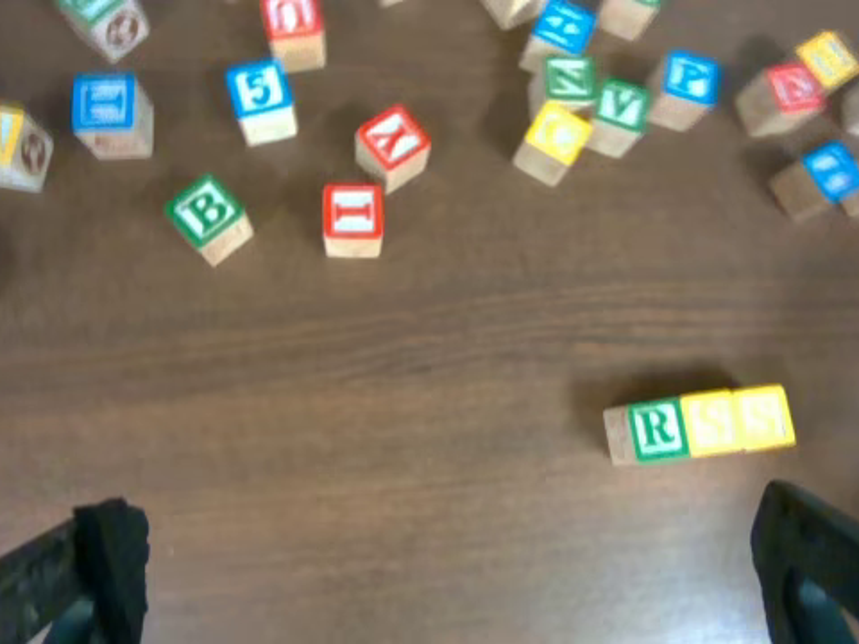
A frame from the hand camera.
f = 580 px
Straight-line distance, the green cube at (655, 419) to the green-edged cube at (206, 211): 25.3 centimetres.
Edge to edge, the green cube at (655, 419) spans 2.8 centimetres.
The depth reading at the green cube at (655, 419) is 29.9 centimetres.
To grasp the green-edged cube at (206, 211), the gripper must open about 3.1 centimetres.
